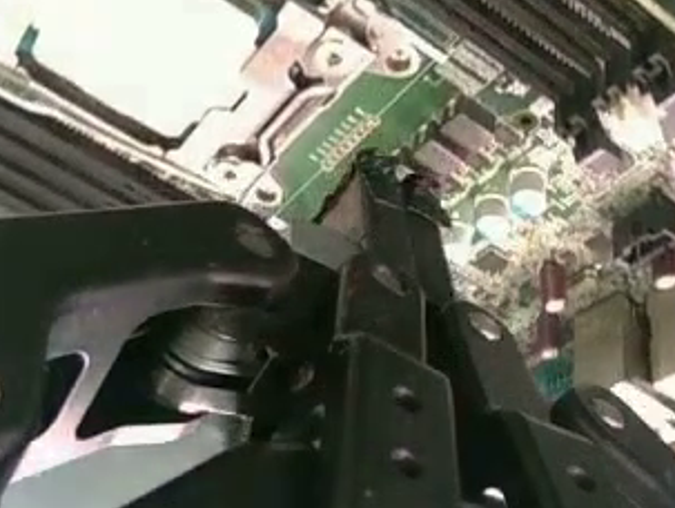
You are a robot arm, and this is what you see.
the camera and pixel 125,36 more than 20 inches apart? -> No
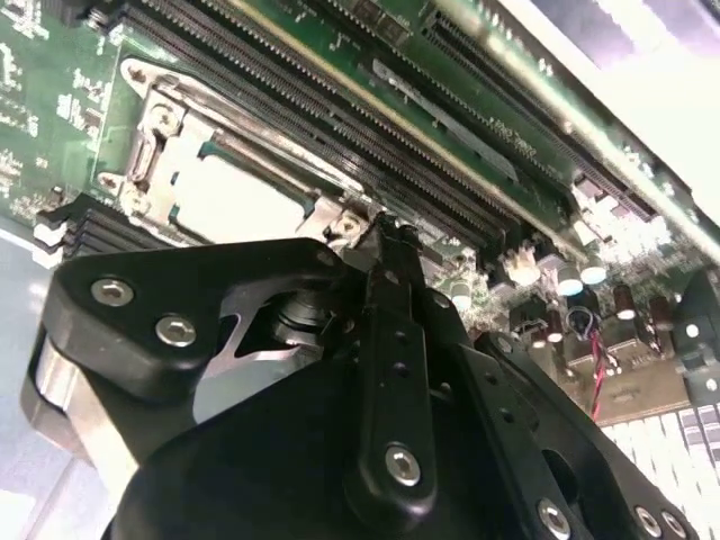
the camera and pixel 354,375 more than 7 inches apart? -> No
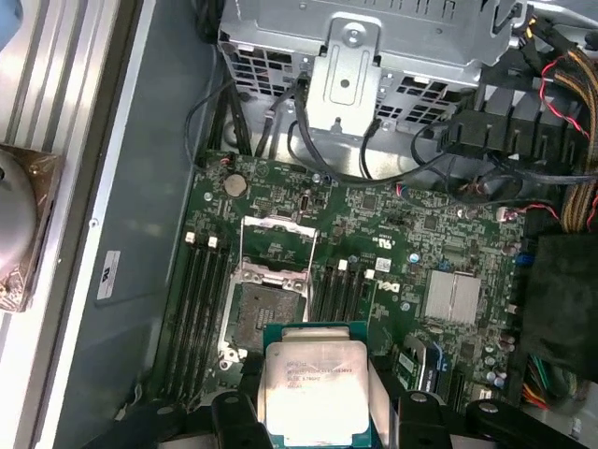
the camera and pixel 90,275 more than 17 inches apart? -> No
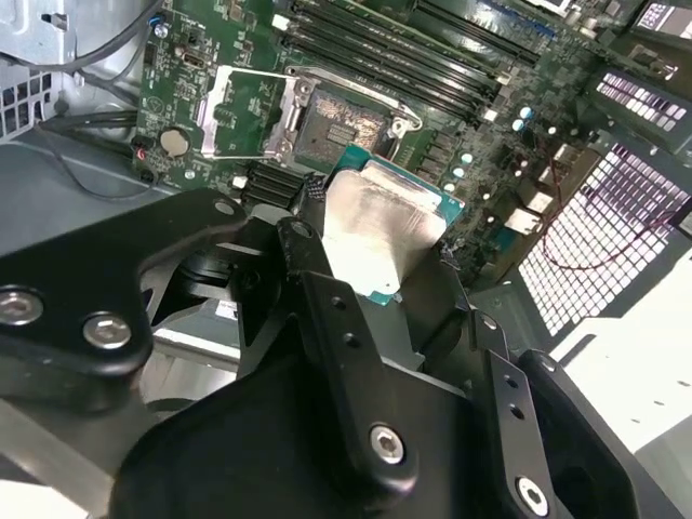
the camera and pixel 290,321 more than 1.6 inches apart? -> Yes
